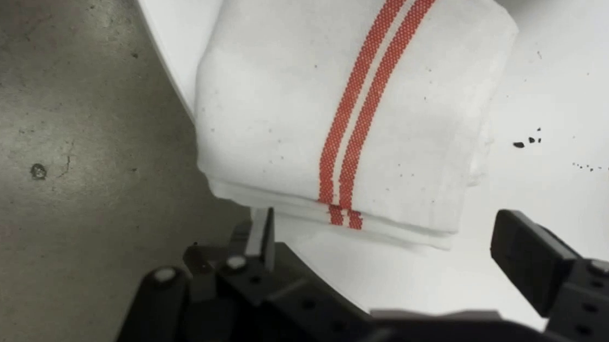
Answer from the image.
the surface at (x=547, y=303) compared to the surface at (x=207, y=8), nearer: The surface at (x=547, y=303).
the surface at (x=366, y=66) vs the surface at (x=267, y=235) closest: The surface at (x=267, y=235).
the surface at (x=200, y=201) camera range: 98.8 centimeters.
3D distance between the surface at (x=104, y=36) and the surface at (x=267, y=235): 88.9 centimeters.
straight-line distance the surface at (x=200, y=201) to the surface at (x=547, y=303): 92.3 centimeters.
more distant of the surface at (x=104, y=36) / the surface at (x=211, y=7): The surface at (x=104, y=36).
Distance (the surface at (x=211, y=7), the surface at (x=207, y=8)): 0.3 centimeters.
